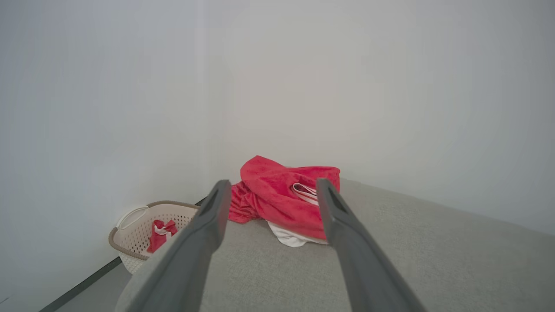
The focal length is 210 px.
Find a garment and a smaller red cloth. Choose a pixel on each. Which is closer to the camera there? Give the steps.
Garment: at (265, 198), depth ≈ 34.3 cm
Smaller red cloth: at (161, 229), depth ≈ 72.3 cm
Compare the depths: 34.3 < 72.3
Answer: garment
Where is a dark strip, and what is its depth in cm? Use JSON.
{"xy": [76, 290], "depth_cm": 53.0}
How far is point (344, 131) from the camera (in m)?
0.669
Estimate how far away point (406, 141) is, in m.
0.617
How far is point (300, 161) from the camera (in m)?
0.760
